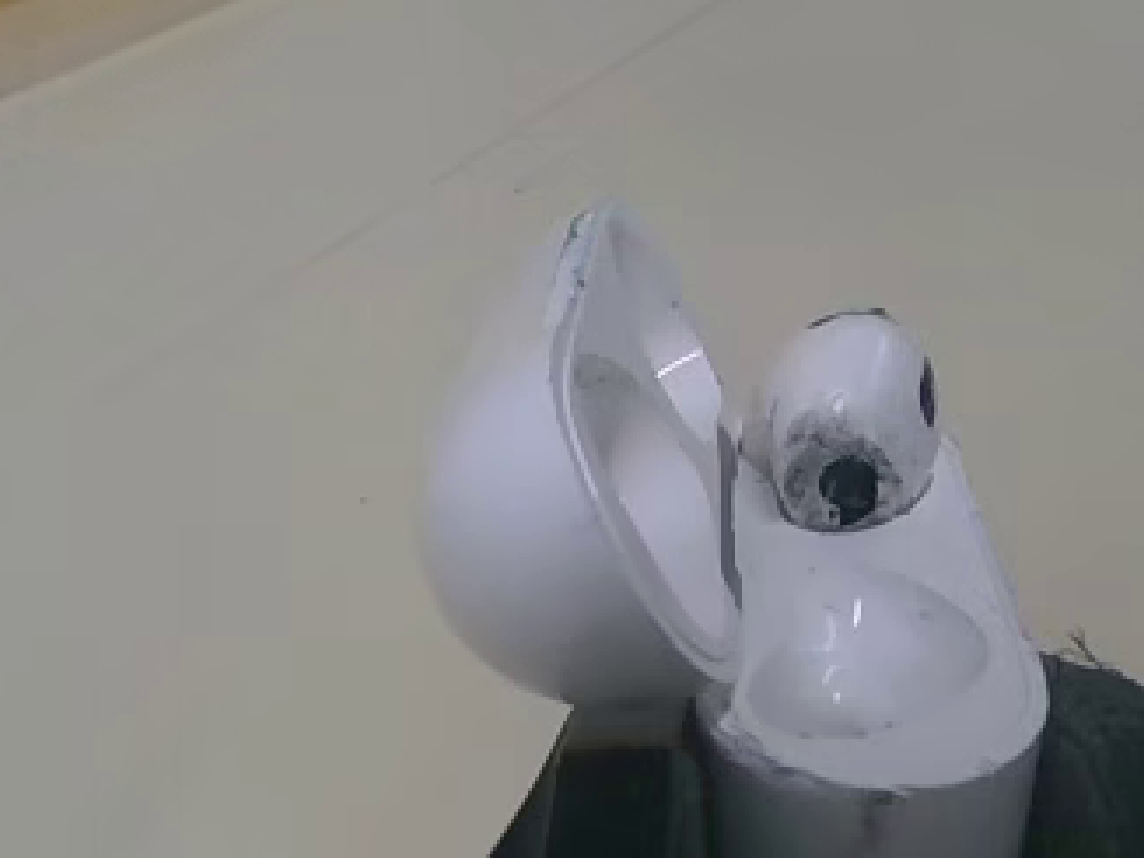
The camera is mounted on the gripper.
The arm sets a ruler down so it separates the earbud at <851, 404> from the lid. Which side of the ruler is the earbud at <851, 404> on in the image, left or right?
right
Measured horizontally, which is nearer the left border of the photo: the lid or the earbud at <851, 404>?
the lid
